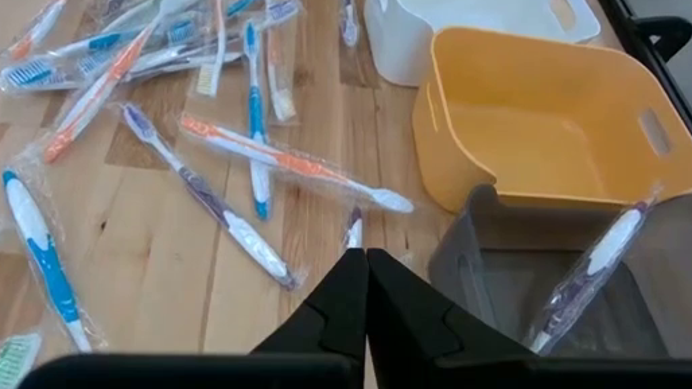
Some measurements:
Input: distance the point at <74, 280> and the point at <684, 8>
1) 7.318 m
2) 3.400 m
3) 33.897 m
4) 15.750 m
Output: 2) 3.400 m
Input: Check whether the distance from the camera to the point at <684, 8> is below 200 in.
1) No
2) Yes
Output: 2) Yes
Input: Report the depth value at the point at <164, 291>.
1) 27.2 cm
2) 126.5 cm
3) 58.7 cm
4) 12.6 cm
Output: 1) 27.2 cm
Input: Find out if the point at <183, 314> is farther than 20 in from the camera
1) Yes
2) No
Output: 2) No
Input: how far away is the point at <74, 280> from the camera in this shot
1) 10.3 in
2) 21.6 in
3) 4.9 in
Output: 1) 10.3 in
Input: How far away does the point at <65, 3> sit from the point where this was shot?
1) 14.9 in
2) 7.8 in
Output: 1) 14.9 in
